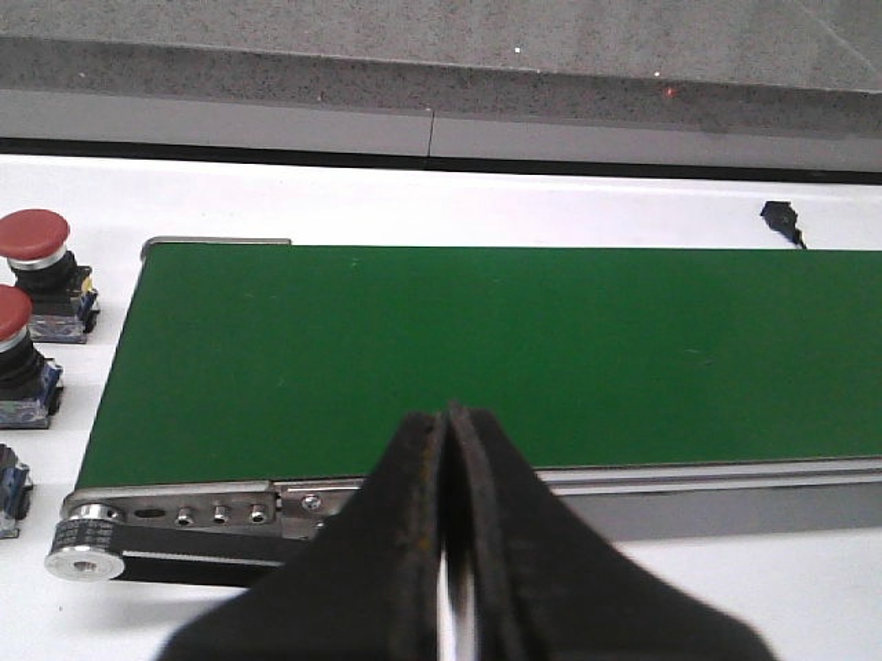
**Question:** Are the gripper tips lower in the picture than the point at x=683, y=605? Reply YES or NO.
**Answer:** NO.

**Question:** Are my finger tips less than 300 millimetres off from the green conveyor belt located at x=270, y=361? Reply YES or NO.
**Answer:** YES.

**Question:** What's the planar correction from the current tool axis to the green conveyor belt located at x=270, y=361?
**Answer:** Left by 8 centimetres, then down by 7 centimetres.

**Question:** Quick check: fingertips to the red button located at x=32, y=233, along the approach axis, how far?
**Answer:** 26 centimetres.

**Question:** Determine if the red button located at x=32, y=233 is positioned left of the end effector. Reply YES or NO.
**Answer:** YES.

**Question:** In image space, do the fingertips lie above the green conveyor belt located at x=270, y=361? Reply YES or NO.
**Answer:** NO.

